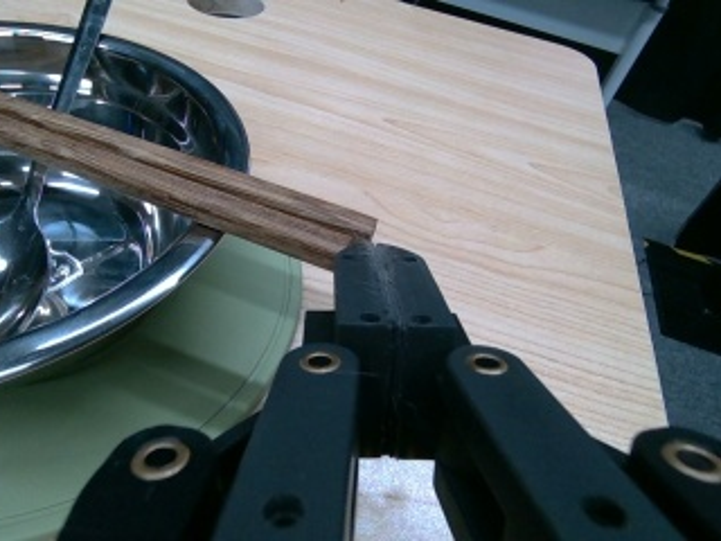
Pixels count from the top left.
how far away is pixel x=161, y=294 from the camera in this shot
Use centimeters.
9.3 centimeters.
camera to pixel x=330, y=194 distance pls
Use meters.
0.204 meters.
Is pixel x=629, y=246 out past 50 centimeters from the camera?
No.
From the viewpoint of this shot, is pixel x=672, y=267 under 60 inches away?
Yes.
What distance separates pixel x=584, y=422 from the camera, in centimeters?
15.4 centimeters.
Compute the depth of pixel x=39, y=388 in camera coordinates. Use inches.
4.8 inches.
